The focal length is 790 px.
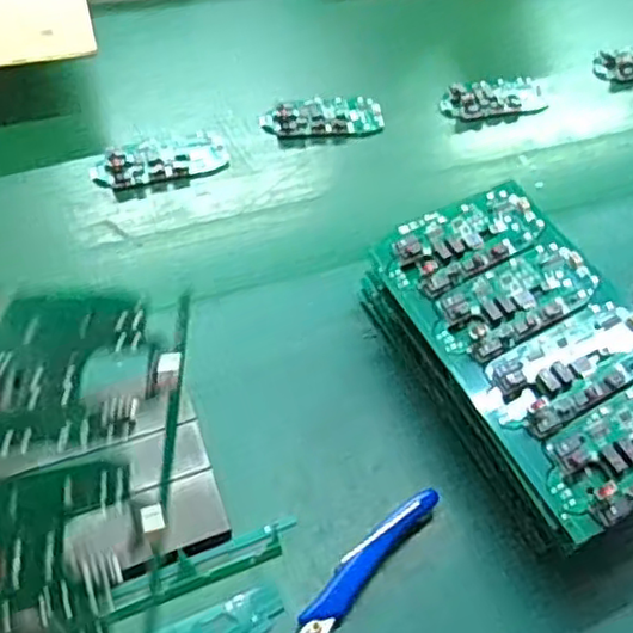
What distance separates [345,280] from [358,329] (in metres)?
0.04

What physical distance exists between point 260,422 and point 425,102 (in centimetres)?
33.9

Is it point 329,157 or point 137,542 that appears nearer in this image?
point 137,542

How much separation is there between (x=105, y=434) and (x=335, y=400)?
0.24 meters

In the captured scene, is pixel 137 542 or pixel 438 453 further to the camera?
pixel 438 453

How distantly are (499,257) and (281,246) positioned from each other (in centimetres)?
16.2

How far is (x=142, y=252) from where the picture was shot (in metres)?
0.54

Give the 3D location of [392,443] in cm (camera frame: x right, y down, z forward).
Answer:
(4.3, 6.9, 44.9)

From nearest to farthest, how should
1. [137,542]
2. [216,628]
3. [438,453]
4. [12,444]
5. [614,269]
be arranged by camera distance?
[12,444] < [137,542] < [216,628] < [438,453] < [614,269]

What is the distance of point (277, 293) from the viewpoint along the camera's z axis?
51.3 cm

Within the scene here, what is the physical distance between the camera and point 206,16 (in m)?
0.75

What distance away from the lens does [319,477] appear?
17.25 inches

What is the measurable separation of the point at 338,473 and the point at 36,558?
223 millimetres

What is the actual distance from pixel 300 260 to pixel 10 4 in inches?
12.13

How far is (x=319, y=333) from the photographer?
0.49 m

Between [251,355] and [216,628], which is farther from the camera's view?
[251,355]

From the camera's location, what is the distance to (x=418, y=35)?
0.74 m

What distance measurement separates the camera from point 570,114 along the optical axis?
2.180 ft

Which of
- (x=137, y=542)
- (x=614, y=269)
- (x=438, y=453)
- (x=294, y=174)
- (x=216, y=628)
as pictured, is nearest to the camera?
(x=137, y=542)

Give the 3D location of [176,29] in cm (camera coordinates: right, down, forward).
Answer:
(-13.7, -27.8, 74.0)

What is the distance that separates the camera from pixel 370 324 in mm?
499

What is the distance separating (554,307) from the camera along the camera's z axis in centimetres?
42.8

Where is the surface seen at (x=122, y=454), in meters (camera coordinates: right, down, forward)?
(-0.058, 0.041, 0.249)
